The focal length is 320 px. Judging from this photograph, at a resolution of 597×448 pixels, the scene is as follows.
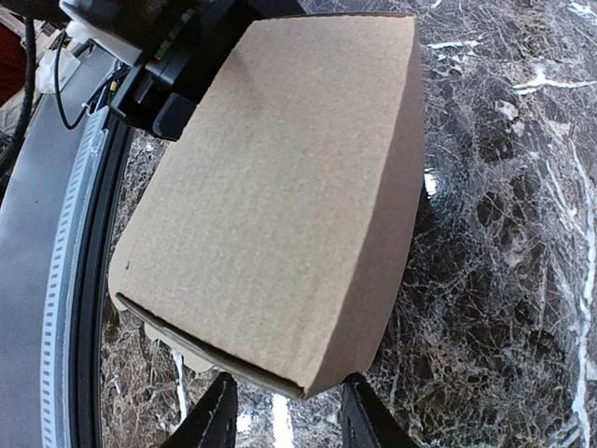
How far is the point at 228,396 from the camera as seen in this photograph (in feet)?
0.286

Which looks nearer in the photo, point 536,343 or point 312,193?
point 312,193

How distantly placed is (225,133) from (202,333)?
56 mm

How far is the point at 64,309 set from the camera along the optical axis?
0.863 feet

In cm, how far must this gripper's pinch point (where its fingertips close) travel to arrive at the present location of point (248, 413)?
9.1

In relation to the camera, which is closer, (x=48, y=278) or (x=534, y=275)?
(x=534, y=275)

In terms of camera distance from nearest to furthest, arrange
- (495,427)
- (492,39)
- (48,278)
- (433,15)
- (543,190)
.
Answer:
(495,427)
(543,190)
(492,39)
(433,15)
(48,278)

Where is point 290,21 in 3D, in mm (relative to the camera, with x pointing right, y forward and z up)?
(0, 100, 74)

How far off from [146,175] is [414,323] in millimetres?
250

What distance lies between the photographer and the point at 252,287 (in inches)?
2.81

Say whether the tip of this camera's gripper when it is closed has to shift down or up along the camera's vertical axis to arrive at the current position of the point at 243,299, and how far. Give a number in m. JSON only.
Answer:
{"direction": "up", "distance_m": 0.035}

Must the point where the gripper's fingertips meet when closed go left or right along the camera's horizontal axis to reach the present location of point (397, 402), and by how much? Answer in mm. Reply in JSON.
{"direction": "right", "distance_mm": 52}

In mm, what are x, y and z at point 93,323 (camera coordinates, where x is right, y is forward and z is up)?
(-176, 241, -88)

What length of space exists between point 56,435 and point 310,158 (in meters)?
0.365

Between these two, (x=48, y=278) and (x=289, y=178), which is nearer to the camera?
(x=289, y=178)

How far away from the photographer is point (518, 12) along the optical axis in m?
0.173

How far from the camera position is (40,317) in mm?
282

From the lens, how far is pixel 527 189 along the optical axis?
140 millimetres

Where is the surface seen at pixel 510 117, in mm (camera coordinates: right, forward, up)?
(135, 155, 66)

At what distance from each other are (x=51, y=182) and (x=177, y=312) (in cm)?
45.1

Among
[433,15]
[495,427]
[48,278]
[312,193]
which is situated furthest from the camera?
[48,278]

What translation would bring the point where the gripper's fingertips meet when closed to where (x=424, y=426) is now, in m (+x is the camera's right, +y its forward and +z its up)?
(0.065, 0.030, -0.045)

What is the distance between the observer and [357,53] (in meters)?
0.084

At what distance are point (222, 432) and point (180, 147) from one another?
87 mm

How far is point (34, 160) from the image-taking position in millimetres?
468

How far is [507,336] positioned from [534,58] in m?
0.186

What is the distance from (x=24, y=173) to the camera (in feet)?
1.557
